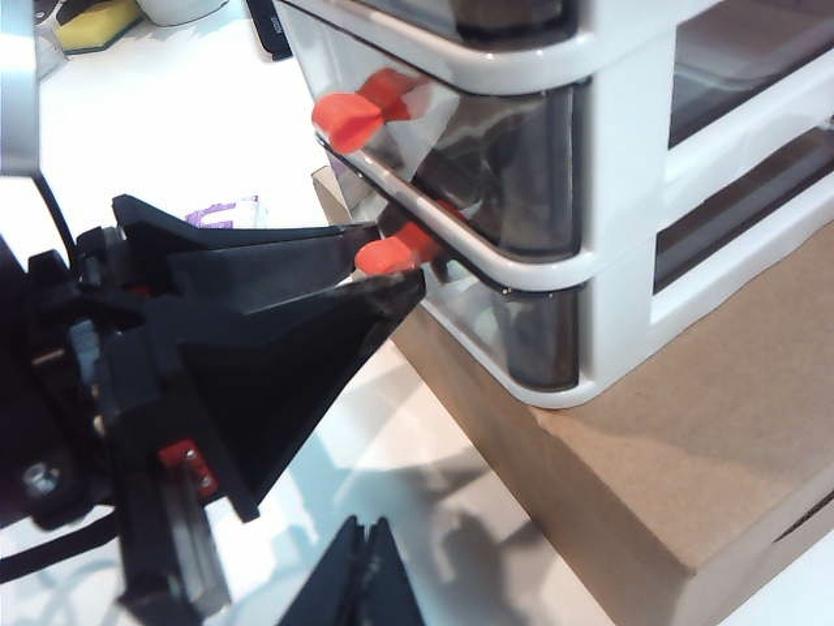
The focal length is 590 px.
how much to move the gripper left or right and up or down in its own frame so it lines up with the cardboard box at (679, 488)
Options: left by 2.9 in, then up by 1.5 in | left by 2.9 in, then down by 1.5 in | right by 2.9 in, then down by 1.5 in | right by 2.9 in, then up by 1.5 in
right by 2.9 in, then down by 1.5 in
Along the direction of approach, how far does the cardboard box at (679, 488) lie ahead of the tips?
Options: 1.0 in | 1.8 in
1.8 in
